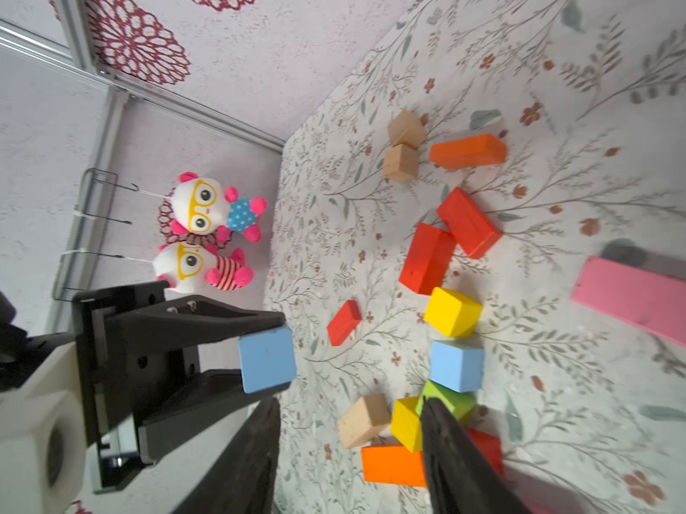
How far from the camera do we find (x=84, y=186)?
1.904 ft

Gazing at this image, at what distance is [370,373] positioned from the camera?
0.344 meters

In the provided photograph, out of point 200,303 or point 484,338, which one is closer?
point 200,303

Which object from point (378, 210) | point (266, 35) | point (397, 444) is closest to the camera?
point (397, 444)

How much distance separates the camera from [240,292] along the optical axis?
2.351 feet

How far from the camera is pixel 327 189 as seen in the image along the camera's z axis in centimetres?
51.5

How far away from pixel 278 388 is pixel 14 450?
0.103 metres

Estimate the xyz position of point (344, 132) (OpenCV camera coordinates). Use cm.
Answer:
(0.4, -20.0, 49.4)

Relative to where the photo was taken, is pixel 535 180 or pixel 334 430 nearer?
pixel 535 180

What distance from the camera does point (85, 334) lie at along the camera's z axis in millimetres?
149

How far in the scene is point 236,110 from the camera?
70.8 cm

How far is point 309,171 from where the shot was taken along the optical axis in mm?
597

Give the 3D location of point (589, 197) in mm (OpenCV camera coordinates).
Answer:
(166, -37, 188)

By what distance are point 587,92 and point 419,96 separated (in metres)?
0.185

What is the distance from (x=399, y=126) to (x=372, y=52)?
0.220 metres

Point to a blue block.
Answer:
[267, 360]

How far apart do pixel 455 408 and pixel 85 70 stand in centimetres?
85.2

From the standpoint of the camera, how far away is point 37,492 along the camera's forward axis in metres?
0.083
